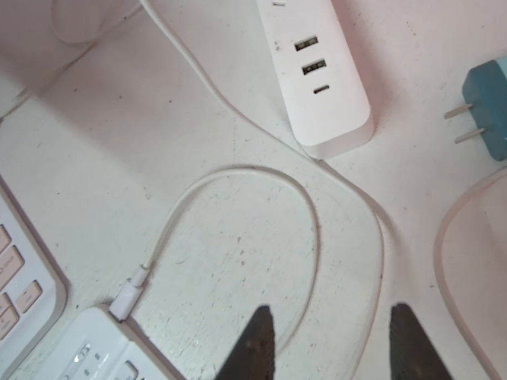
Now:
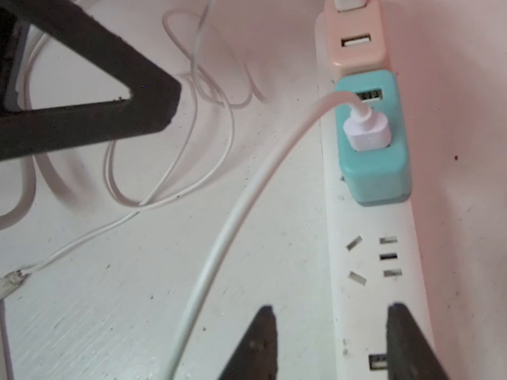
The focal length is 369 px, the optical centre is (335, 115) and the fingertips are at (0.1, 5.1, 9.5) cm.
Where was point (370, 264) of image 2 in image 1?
out of view
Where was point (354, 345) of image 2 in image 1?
[284, 43]
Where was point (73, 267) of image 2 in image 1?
[41, 105]
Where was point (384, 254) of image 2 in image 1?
out of view
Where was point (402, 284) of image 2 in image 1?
out of view
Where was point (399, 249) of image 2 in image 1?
out of view
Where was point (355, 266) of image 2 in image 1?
out of view
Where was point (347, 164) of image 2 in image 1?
out of view
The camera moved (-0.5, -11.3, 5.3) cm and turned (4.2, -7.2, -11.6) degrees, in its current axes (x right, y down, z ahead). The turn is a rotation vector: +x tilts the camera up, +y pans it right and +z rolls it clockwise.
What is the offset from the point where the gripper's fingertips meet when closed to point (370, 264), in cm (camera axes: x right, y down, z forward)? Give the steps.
In image 1: out of view, so can't triangulate
Depth ≈ 16.4 cm
Right of the camera ≈ 1.6 cm
Down from the camera ≈ 6.2 cm
Offset = (right, down, depth) - fingertips = (1.6, 6.2, 16.4) - (0.1, 5.1, 9.5) = (1.5, 1.1, 6.9) cm
If I closed now, would that point be between the fingertips? no
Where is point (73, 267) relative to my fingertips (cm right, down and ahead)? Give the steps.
In image 1: (41, 105)
Lens distortion: small
Without the rotation = (41, 105) rotated by (-4.2, 7.2, 11.6) degrees = (116, 82)
Parallax in y = 82 - 267 = -185 px
Pixels from centre = 82 - 115 = -33 px
Depth = (focal length · move down - pixels from centre · move ahead) / parallax = (369 · (-11.3) - (-33) · 5.3) / (-185) = (-4169.7 - (-174.9)) / (-185) = -3994.8 / (-185) = 21.6 cm
Right of the camera ≈ -15.4 cm
Down from the camera ≈ 8.3 cm
Offset = (right, down, depth) - fingertips = (-15.4, 8.3, 21.6) - (0.1, 5.1, 9.5) = (-15.5, 3.2, 12.1) cm
If I closed now, would that point be between the fingertips? no
